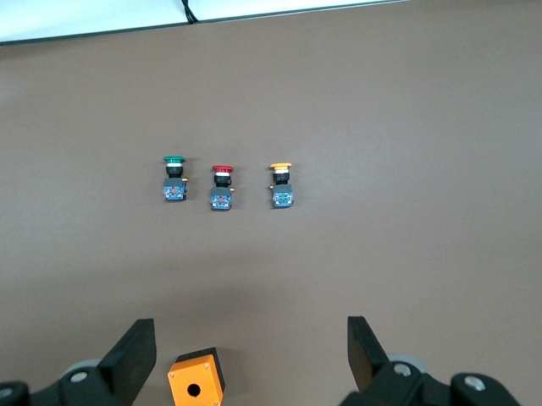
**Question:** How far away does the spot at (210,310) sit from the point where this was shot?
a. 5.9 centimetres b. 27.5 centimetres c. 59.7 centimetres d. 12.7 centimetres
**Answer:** c. 59.7 centimetres

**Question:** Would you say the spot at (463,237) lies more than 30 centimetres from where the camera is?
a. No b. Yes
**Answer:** b. Yes

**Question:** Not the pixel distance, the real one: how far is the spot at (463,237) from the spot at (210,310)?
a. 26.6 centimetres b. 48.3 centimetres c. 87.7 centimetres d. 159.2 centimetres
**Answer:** b. 48.3 centimetres

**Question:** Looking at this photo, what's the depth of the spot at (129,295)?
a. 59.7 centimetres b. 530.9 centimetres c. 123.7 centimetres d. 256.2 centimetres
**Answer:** a. 59.7 centimetres

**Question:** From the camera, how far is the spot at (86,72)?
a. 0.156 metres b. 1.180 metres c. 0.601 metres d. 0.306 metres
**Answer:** c. 0.601 metres

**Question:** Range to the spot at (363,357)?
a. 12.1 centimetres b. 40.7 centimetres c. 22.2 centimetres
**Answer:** a. 12.1 centimetres

